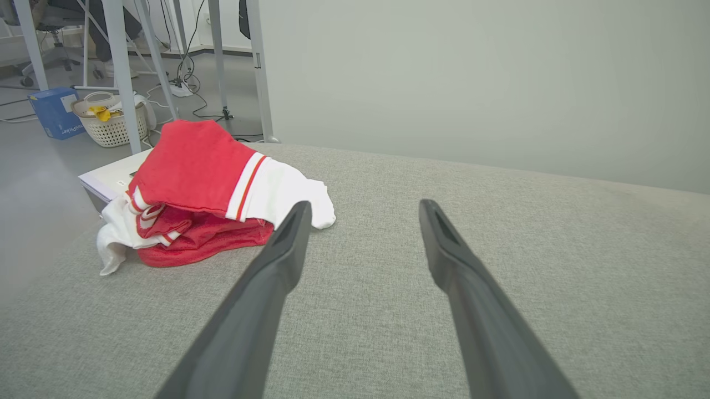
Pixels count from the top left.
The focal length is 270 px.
depth of the garment at (193,182)
Roughly is fine.
228 millimetres
Out of the woven basket at (113,121) and the point at (166,367), which one is the farther away?
the woven basket at (113,121)
Find which of the point at (371,280) and the point at (532,167) lies farther from the camera.
the point at (532,167)
Estimate the camera's range to the point at (520,107). Roughly is fine.
549 millimetres
Could you tell me how far apart the point at (517,70) and the garment at (193,182) really are? Roughly is fine.
582 millimetres
Less than 160 millimetres from the camera: is that where the point at (627,217) is?
no
Determine whether the point at (249,71) or the point at (517,70) is closer to the camera.
the point at (517,70)
What's the straight distance from the woven basket at (113,121) over to the point at (520,107)? Roughly is fine.
1305 millimetres
